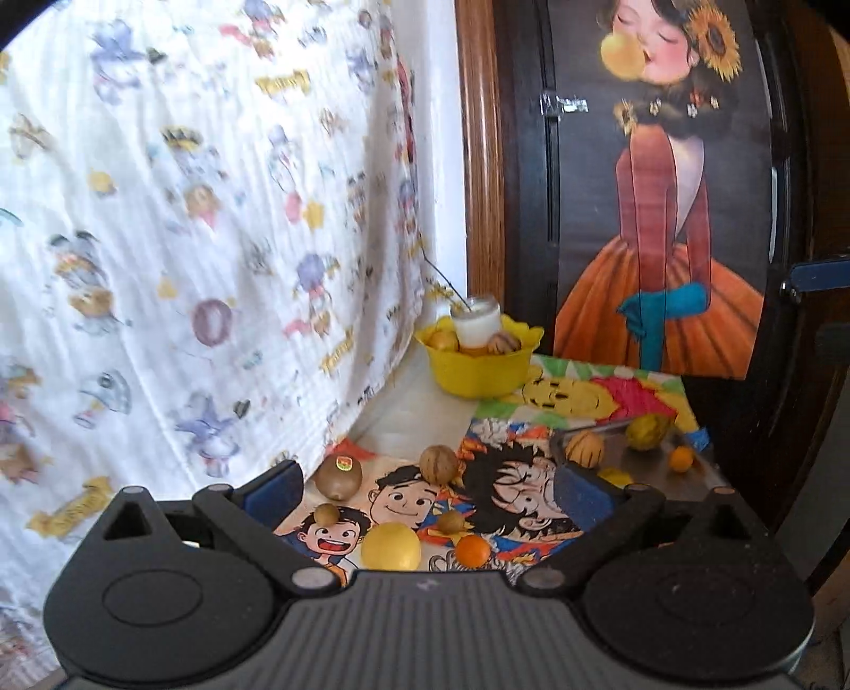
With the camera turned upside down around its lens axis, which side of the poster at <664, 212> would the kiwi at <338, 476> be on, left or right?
right
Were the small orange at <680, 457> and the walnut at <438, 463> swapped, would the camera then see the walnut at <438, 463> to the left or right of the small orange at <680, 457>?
right
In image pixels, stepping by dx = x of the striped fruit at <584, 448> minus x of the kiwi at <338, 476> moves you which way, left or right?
right
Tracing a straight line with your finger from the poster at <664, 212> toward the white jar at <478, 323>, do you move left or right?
left
